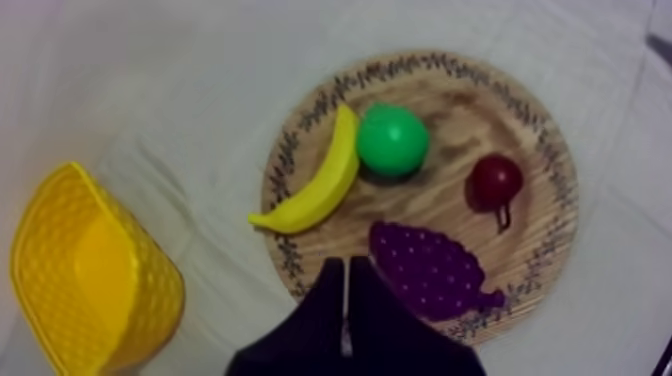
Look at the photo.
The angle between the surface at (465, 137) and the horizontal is 1°.
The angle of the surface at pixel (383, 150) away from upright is 59°.
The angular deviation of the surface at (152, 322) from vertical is 9°.
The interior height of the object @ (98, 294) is 10.8 cm.
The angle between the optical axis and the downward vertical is 21°.
